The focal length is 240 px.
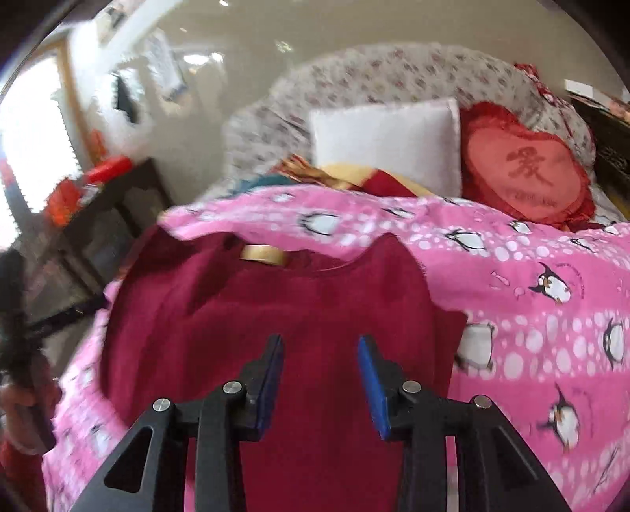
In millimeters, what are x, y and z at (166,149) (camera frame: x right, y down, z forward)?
(-969, -840, 1188)

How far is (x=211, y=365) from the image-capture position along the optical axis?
170 mm

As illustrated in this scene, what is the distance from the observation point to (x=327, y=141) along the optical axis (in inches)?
22.32

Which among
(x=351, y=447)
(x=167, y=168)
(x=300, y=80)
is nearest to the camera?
(x=351, y=447)

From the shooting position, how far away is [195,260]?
259mm

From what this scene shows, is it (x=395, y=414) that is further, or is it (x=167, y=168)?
(x=167, y=168)

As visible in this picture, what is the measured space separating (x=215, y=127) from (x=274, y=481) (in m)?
1.383

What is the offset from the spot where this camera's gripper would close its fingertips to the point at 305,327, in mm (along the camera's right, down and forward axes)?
(-9, 0, 51)

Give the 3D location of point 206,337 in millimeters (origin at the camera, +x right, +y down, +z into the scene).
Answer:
(-91, 47, 181)

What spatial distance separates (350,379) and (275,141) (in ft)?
2.458

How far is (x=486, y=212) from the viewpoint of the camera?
0.287 m

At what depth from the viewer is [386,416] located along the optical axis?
0.067 meters

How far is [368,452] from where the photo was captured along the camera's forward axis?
114 millimetres

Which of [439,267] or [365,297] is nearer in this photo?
[365,297]

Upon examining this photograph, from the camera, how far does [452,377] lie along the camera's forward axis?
0.492 feet

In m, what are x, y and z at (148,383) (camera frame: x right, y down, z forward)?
(-0.151, 0.093, 0.165)

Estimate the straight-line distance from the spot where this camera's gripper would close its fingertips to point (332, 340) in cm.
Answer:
4.1

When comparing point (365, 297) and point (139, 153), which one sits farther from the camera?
point (139, 153)

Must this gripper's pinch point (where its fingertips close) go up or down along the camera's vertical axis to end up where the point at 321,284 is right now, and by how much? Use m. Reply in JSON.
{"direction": "up", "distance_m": 0.032}

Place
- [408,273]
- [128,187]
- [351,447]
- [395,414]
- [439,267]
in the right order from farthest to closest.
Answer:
1. [128,187]
2. [439,267]
3. [408,273]
4. [351,447]
5. [395,414]

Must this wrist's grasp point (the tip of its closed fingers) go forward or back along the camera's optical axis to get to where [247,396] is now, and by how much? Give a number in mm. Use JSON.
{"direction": "back", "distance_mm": 55}

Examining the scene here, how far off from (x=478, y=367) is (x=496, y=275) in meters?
0.102

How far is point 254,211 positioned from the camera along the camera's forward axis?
13.55 inches

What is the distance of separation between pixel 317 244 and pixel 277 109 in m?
0.641

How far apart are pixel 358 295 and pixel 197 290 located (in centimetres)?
15.5

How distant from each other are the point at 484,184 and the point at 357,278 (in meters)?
0.497

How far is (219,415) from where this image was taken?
6.2cm
